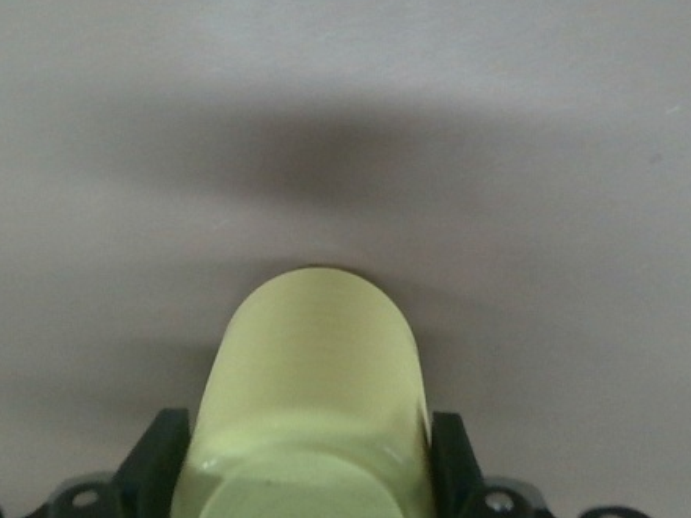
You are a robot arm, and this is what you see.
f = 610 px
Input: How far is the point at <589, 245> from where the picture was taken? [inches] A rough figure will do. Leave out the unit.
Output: 8
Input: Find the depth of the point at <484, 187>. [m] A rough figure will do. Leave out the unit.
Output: 0.20
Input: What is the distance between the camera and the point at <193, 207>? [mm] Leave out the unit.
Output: 206
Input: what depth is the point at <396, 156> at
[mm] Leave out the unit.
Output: 200
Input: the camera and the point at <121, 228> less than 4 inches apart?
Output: nope
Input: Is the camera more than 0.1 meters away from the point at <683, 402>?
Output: yep
